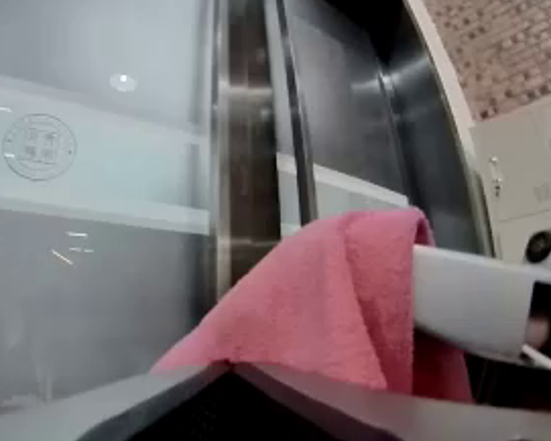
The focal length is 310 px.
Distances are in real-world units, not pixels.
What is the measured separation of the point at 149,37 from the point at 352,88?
0.806m

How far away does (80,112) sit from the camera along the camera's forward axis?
18.71 inches

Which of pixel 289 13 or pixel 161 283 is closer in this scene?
pixel 161 283

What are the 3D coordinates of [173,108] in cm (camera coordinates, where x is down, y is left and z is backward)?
(-24.4, 21.3, -61.0)

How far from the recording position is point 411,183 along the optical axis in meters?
1.258

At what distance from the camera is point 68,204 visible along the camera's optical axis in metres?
0.437

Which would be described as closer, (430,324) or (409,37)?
(430,324)

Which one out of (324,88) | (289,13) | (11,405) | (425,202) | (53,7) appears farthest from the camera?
(425,202)

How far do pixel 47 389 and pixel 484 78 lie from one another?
2.237 meters

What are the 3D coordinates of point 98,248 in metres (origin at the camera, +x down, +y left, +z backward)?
(0.050, 0.296, -0.459)

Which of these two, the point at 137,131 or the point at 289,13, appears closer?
the point at 137,131

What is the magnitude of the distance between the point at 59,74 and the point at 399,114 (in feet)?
4.310

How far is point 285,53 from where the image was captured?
807 millimetres

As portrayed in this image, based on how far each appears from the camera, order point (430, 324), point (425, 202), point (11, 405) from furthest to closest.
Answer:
point (425, 202) > point (11, 405) > point (430, 324)

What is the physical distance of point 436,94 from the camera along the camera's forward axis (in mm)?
1234

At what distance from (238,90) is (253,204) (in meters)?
0.298

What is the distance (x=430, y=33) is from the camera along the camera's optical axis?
161.7 cm

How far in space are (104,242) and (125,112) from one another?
266 mm

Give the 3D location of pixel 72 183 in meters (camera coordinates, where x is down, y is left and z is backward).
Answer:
(-0.063, 0.345, -0.448)

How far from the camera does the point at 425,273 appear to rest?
104 millimetres

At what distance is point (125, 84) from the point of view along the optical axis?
54.6 centimetres

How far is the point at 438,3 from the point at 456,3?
13.9cm

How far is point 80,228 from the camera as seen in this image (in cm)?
44.4
